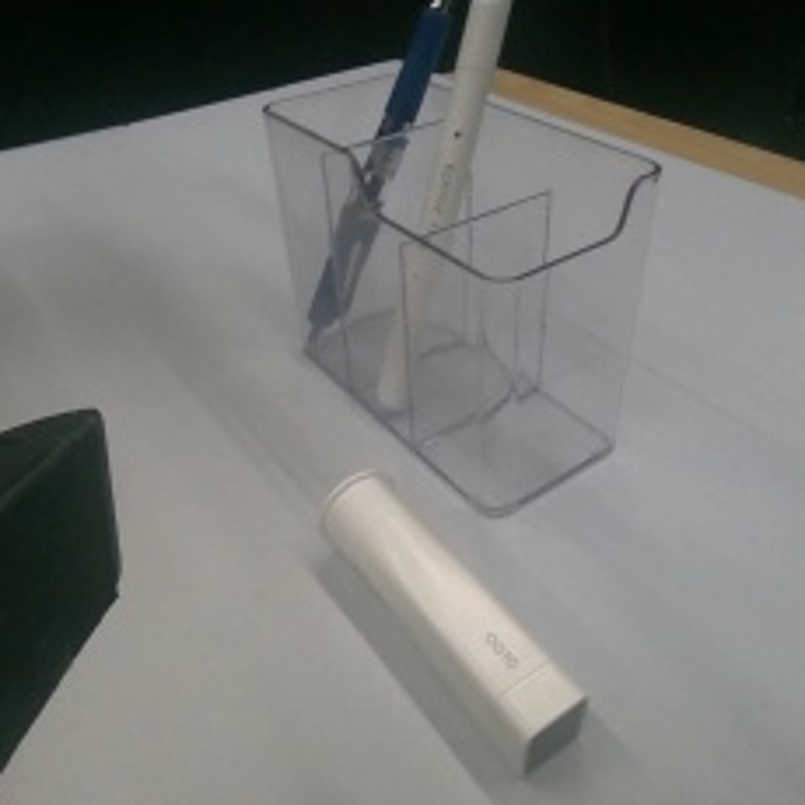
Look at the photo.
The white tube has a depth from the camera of 189mm.
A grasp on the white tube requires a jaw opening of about 22mm.
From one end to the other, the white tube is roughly 87mm.
